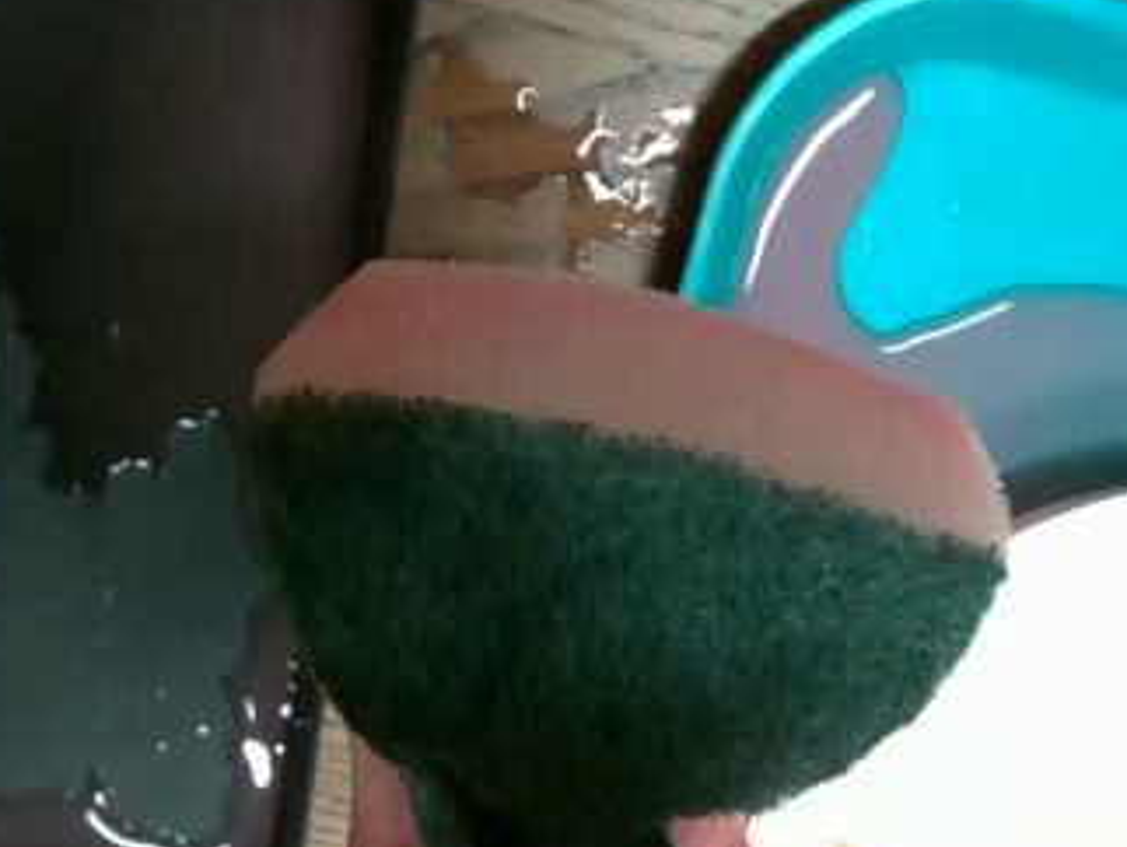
Stitching this image onto the left end of a panorama, would the turquoise tray at (1100, 250) sit nearer the stitch line than the far edge?
[A] yes
[B] no
-> A
Which vertical rule-of-thirds line is the turquoise tray at (1100, 250) farther from: left or right?
[A] right
[B] left
-> B
